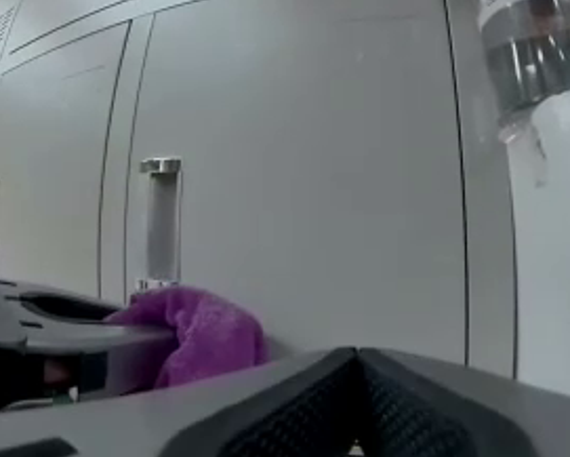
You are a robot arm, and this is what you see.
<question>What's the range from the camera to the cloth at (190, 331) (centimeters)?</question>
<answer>That's 16.7 cm.</answer>
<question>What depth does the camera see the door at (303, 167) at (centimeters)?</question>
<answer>The door at (303, 167) sits about 20.8 cm away.</answer>
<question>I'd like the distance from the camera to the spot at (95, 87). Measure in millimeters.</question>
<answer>I'd estimate 277 mm.</answer>
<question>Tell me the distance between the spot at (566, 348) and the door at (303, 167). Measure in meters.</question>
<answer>I get 0.181 m.</answer>
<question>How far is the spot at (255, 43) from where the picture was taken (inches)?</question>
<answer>It's about 8.7 in away.</answer>
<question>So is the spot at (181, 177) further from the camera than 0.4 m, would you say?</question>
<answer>No</answer>
